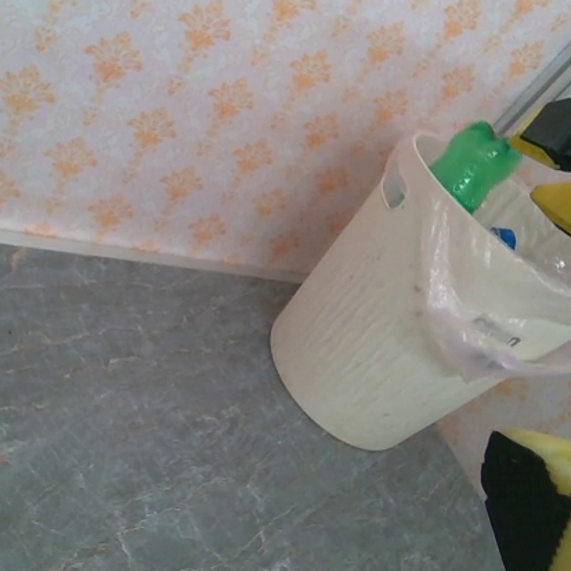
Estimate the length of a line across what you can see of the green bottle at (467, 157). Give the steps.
Real span ≈ 6.2 cm
Edges: (450, 141), (497, 185)
Apparent span = √((497 - 450)² + (185 - 141)²) = 64 px
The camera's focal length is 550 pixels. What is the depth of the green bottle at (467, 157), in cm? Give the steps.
Distance = focal length × real span / apparent span = 550 × 6.2 / 64 = 53.3 cm
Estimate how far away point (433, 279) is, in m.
0.48
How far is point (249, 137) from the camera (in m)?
0.66
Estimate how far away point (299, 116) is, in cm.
66.0
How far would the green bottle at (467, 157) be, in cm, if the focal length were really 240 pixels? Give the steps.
Distance = focal length × real span / apparent span = 240 × 6.2 / 64 = 23.2 cm
